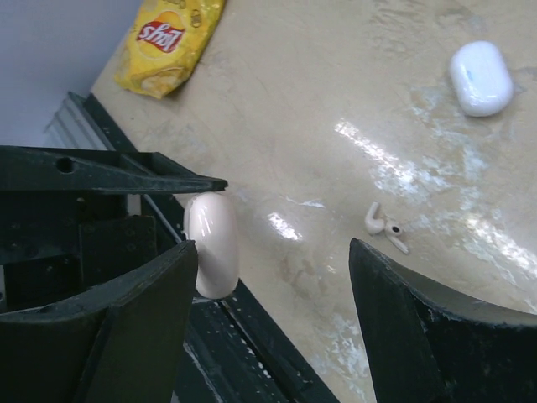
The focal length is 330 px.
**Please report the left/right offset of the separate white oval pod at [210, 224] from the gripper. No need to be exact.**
Estimate: 3 cm left.

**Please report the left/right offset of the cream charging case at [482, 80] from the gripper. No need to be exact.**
Estimate: 17 cm right.

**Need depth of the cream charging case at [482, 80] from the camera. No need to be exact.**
Approximately 27 cm.

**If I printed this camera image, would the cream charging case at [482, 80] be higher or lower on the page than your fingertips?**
The cream charging case at [482, 80] is higher in the camera image.

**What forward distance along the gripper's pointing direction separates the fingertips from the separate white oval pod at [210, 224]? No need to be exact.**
I'd say 1 cm.

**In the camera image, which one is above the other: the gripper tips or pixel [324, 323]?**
In the camera image, the gripper tips are above pixel [324, 323].

